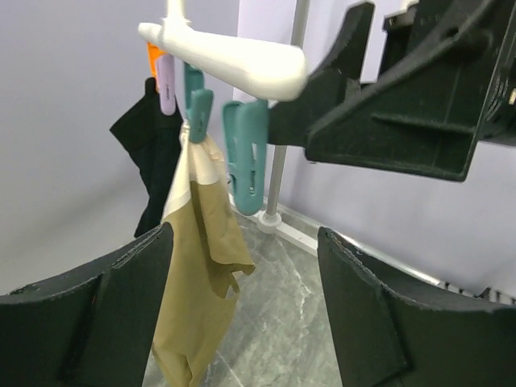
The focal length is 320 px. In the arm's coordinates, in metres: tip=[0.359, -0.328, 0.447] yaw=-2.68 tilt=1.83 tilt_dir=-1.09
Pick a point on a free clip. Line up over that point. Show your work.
Free clip: at (246, 152)
Spot straight below the gripper: below the image
Offset right in the image ≈ -0.003 m
Offset up in the image ≈ 0.028 m
Image right, in the arm's axes = (cos(yaw), sin(yaw)) = (cos(-2.68), sin(-2.68)) = (-0.895, -0.445)
Image up, in the arm's axes = (-sin(yaw), cos(yaw)) = (0.445, -0.895)
Move = offset right × image right + offset up × image up = -0.003 × (-0.895, -0.445) + 0.028 × (0.445, -0.895) = (0.015, -0.024) m
Goal = tip + move = (0.359, -0.328) + (0.015, -0.024) = (0.374, -0.352) m
Distance to move = √(0.015² + (-0.024)²) = 0.028 m
Lined up already (within 0.02 m)? 0.028 ≥ 0.02, so no
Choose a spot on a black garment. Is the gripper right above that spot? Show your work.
Black garment: at (150, 145)
Spot straight below the gripper: below the image
Offset right in the image ≈ -0.117 m
Offset up in the image ≈ 0.231 m
Image right, in the arm's axes = (cos(yaw), sin(yaw)) = (cos(-2.68), sin(-2.68)) = (-0.895, -0.445)
Image up, in the arm's axes = (-sin(yaw), cos(yaw)) = (0.445, -0.895)
Move = offset right × image right + offset up × image up = -0.117 × (-0.895, -0.445) + 0.231 × (0.445, -0.895) = (0.208, -0.155) m
Goal = tip + move = (0.359, -0.328) + (0.208, -0.155) = (0.567, -0.483) m
Distance to move = √(0.208² + (-0.155)²) = 0.259 m
Lined up (within 0.02 m)? 0.259 ≥ 0.02, so no
